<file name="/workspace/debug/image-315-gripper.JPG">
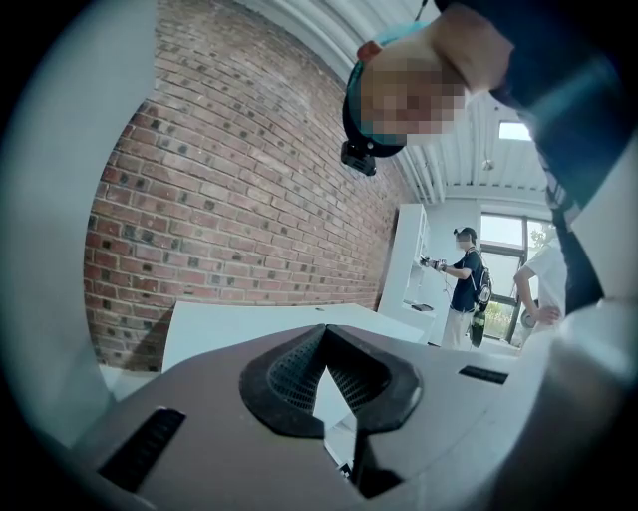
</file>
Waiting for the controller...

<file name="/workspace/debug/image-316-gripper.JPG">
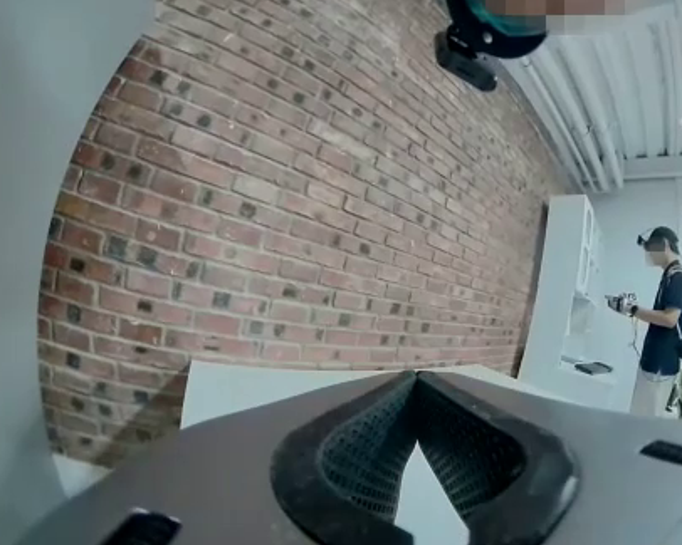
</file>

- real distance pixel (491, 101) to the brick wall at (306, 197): 1162 mm.
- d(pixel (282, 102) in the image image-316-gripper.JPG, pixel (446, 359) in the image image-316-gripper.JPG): 1152 mm.
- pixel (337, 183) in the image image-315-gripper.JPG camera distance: 950 mm.
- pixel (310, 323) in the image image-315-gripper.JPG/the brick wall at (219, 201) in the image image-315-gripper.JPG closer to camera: The brick wall at (219, 201) in the image image-315-gripper.JPG.
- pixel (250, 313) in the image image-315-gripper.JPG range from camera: 595 mm.
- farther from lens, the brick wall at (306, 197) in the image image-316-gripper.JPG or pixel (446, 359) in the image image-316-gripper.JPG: Pixel (446, 359) in the image image-316-gripper.JPG.
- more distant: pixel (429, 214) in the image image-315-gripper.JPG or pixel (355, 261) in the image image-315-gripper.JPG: Pixel (429, 214) in the image image-315-gripper.JPG.
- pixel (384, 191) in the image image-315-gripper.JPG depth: 1428 mm.
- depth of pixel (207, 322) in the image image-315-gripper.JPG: 415 mm.
